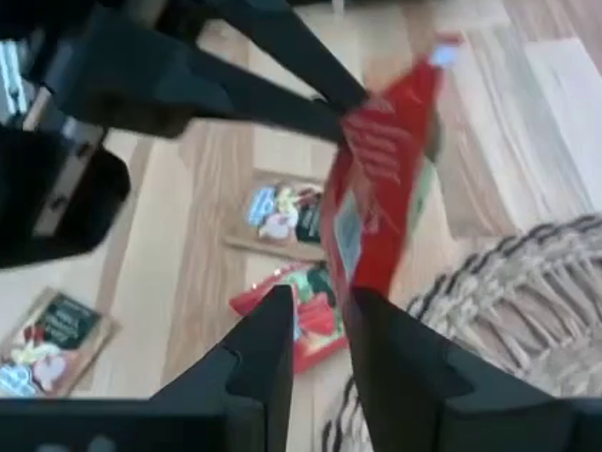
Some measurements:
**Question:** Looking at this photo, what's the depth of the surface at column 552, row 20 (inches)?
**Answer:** 15.7

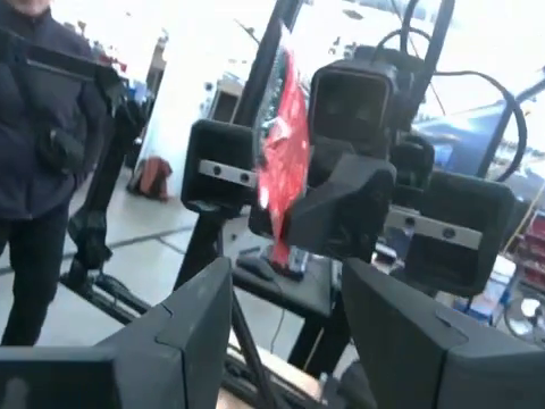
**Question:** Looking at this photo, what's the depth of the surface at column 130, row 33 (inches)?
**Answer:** 158.4

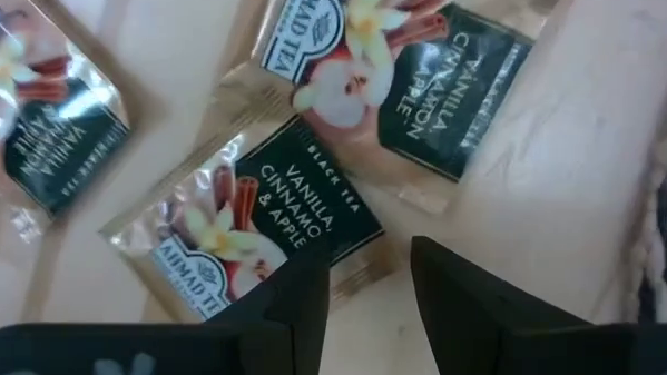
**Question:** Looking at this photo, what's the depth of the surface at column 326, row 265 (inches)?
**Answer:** 3.6

